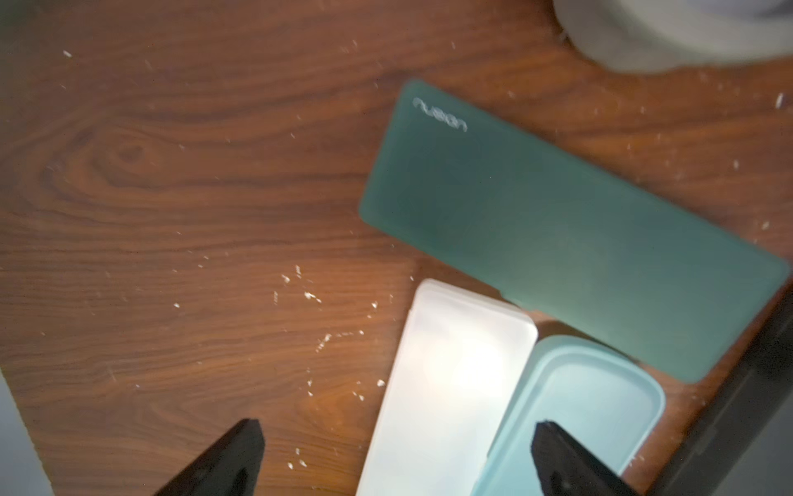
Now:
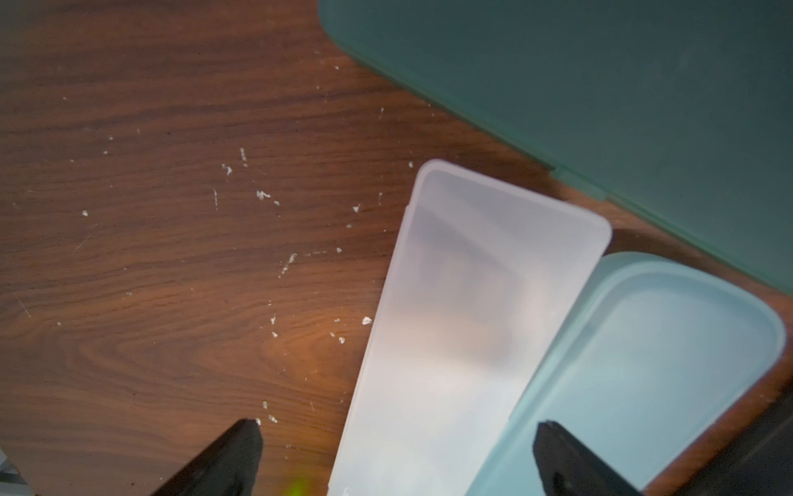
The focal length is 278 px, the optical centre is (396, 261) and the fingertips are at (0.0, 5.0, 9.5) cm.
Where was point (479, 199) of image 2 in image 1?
[456, 307]
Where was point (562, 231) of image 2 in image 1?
[507, 327]
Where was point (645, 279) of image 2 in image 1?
[568, 357]
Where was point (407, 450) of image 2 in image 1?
[411, 485]
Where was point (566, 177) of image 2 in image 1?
[507, 296]
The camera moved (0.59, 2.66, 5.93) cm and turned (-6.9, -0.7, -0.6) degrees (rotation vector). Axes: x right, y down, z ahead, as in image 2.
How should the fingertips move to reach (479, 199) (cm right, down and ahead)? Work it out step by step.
Same point in image 1: (456, 307)
Lens distortion: small, but non-square pixels can throw off triangulation
Estimated depth ≈ 9.8 cm
Right of the camera = (x - centre x) · depth / focal length = (479 - 396) · 9.8 / 278 = 2.9 cm
Down from the camera = (y - centre y) · depth / focal length = (199 - 261) · 9.8 / 278 = -2.2 cm
From the fingertips = (right, down, depth) - fingertips = (2.9, -2.2, 9.8) - (0.0, 5.0, 9.5) = (2.9, -7.2, 0.3) cm
If I closed now, would that point be between the fingertips? no
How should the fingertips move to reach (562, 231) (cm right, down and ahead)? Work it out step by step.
Same point in image 1: (507, 327)
Lens distortion: small, but non-square pixels can throw off triangulation
Estimated depth ≈ 9.8 cm
Right of the camera = (x - centre x) · depth / focal length = (562 - 396) · 9.8 / 278 = 5.9 cm
Down from the camera = (y - centre y) · depth / focal length = (231 - 261) · 9.8 / 278 = -1.1 cm
From the fingertips = (right, down, depth) - fingertips = (5.9, -1.1, 9.8) - (0.0, 5.0, 9.5) = (5.9, -6.1, 0.3) cm
If I closed now, would that point be between the fingertips? no
